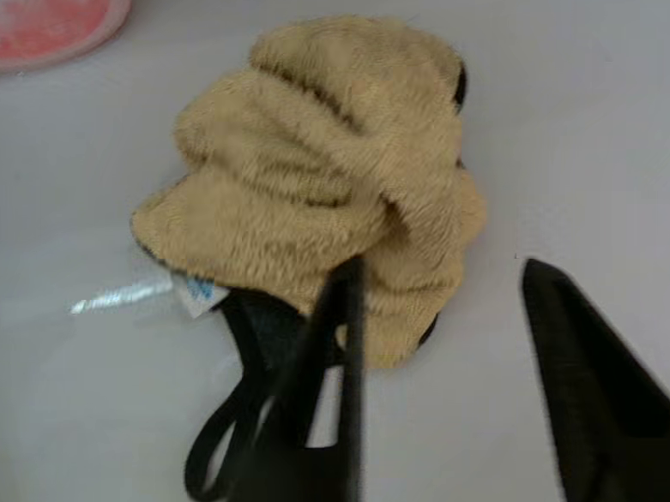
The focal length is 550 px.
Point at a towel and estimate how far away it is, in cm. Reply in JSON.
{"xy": [325, 177], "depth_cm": 16.9}
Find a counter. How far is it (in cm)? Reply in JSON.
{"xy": [630, 156], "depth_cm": 25.4}
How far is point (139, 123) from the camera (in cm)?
24.8
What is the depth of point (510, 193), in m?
0.25
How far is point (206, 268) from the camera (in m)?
0.19
